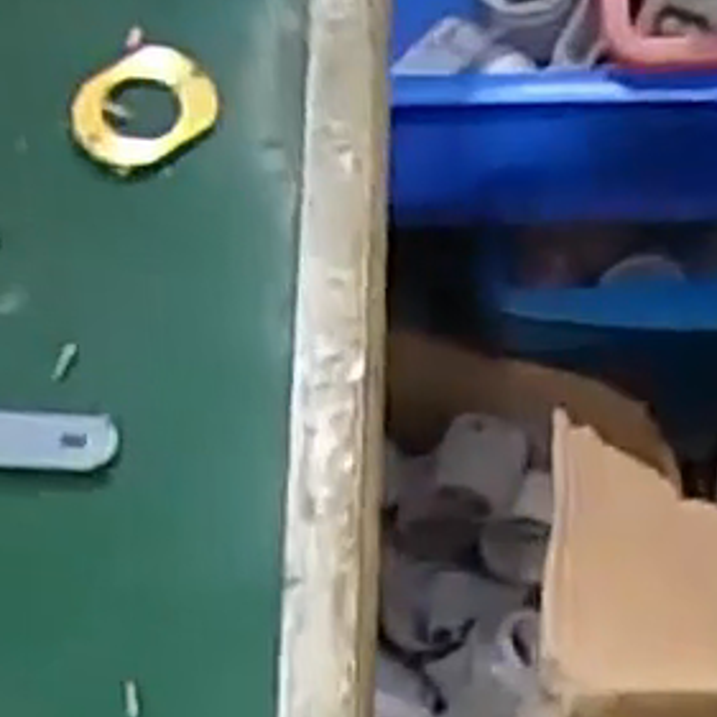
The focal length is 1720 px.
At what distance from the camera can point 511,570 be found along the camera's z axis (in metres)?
1.072

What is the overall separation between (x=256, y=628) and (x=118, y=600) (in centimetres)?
3.4

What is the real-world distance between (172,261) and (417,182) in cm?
44.7

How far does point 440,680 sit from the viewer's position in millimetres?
1044

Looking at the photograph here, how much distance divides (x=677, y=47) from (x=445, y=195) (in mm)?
143

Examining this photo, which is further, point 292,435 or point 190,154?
point 190,154

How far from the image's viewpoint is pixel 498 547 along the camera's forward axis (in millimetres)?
1058

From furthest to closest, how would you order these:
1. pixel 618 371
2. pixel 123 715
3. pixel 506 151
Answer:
pixel 618 371 > pixel 506 151 > pixel 123 715

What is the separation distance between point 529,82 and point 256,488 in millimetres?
459

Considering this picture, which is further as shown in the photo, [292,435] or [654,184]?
[654,184]

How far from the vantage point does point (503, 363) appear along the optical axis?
0.988 metres

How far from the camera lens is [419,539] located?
1080mm

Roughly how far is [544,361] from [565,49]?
0.566ft

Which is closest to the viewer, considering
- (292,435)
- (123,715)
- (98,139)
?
(123,715)

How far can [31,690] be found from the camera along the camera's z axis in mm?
404

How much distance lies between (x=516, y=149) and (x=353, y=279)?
1.405ft

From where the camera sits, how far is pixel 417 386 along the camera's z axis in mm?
1054

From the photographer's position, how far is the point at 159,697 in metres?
0.404

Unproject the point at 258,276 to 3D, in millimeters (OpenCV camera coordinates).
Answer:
(-27, -22, 469)

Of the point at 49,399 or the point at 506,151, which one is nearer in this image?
the point at 49,399

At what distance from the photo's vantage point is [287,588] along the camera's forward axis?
1.373ft

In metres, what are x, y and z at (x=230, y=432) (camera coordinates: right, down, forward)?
(-0.033, 0.019, 0.443)

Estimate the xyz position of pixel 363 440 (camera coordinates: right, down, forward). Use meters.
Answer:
(0.001, 0.021, 0.445)
